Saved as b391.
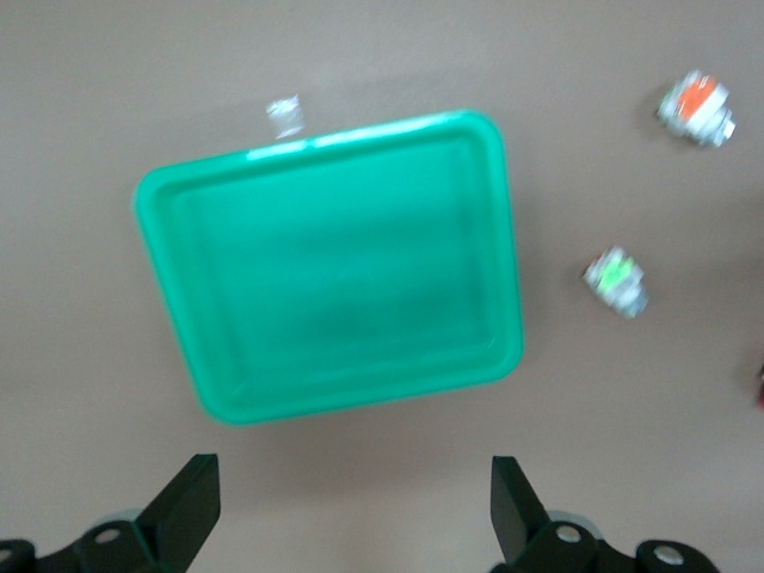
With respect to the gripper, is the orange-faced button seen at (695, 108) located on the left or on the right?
My answer: right.
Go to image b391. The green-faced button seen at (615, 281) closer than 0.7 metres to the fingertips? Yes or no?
yes
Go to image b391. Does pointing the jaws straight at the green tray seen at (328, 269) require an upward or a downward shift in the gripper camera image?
Up, in the camera frame.
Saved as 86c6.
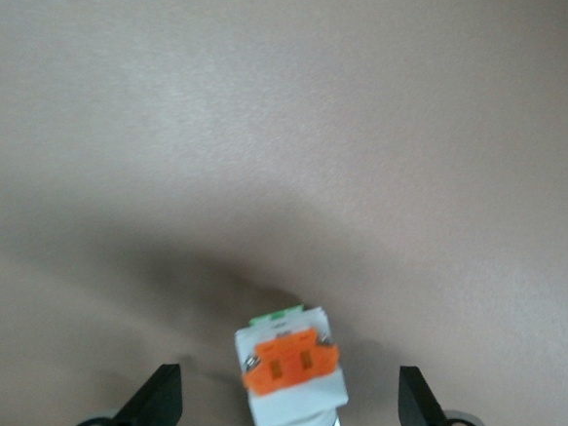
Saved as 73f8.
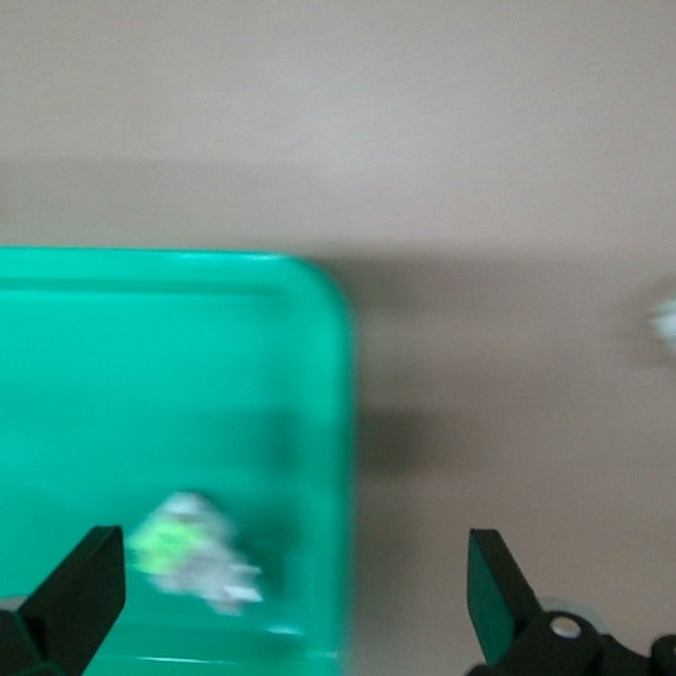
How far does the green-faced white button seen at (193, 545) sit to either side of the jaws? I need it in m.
Looks like 0.066 metres to the left.
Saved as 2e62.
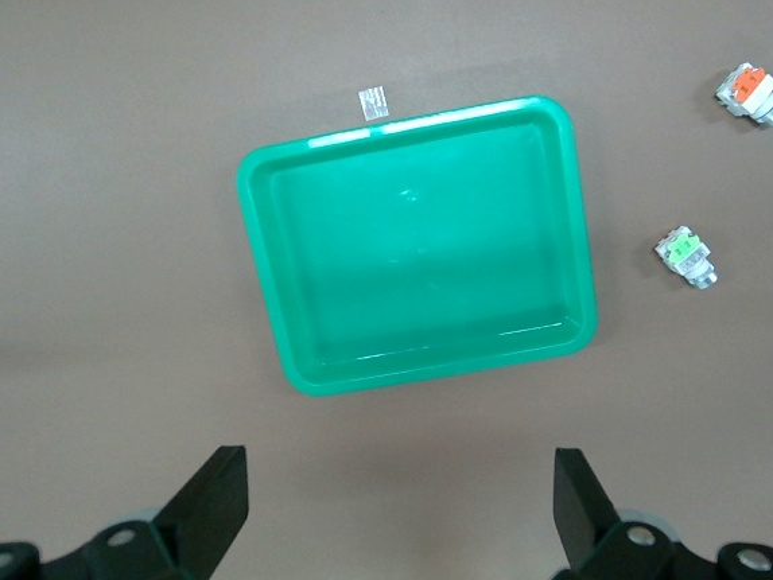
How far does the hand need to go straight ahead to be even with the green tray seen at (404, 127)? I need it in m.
0.359 metres or so.
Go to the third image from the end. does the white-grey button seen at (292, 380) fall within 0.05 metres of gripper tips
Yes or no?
yes
